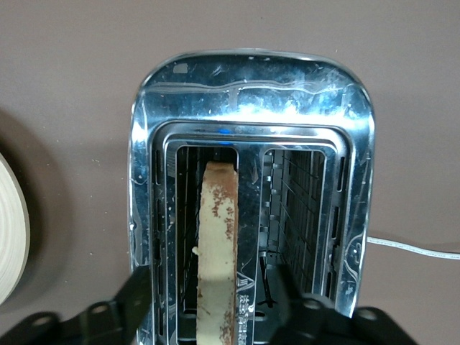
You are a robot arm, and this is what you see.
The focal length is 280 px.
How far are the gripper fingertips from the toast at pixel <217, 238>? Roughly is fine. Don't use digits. Four centimetres.
